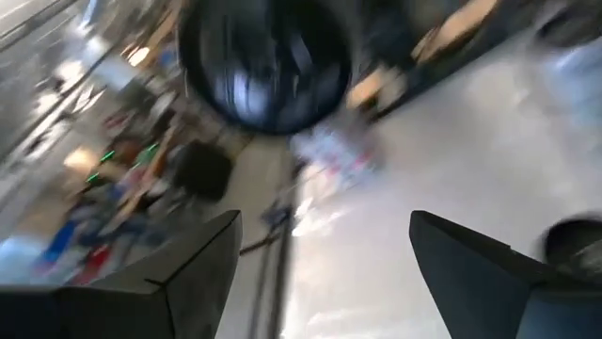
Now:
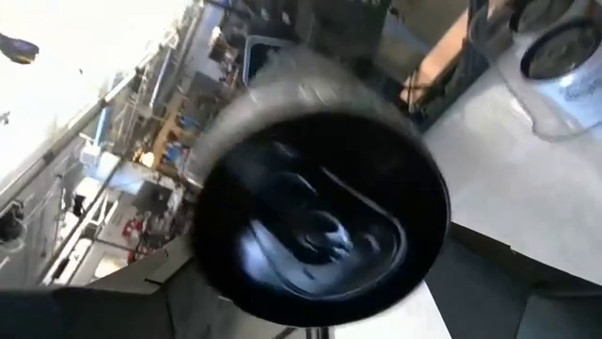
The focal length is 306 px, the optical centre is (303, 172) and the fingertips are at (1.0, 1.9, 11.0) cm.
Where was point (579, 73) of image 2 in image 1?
[584, 51]
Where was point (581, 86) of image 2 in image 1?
[582, 63]
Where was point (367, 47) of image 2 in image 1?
out of view
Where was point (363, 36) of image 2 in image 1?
out of view
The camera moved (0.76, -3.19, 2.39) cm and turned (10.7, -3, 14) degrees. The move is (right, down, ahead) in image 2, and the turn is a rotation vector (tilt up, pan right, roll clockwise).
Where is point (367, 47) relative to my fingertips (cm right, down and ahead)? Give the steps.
Match in image 1: out of view, so can't triangulate
Depth ≈ 20.6 cm
Right of the camera = (x − centre x) × depth / focal length = (367 − 303) × 20.6 / 306 = 4.3 cm
Down from the camera = (y − centre y) × depth / focal length = (47 − 172) × 20.6 / 306 = -8.4 cm
Offset = (right, down, depth) − fingertips = (4.3, -8.4, 20.6) − (1.0, 1.9, 11.0) = (3.3, -10.3, 9.6) cm
Between the fingers? no
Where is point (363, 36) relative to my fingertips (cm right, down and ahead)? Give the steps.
Match in image 1: out of view, so can't triangulate
Depth ≈ 20.3 cm
Right of the camera = (x − centre x) × depth / focal length = (363 − 303) × 20.3 / 306 = 4.0 cm
Down from the camera = (y − centre y) × depth / focal length = (36 − 172) × 20.3 / 306 = -9.0 cm
Offset = (right, down, depth) − fingertips = (4.0, -9.0, 20.3) − (1.0, 1.9, 11.0) = (3.0, -10.9, 9.3) cm
Between the fingers? no
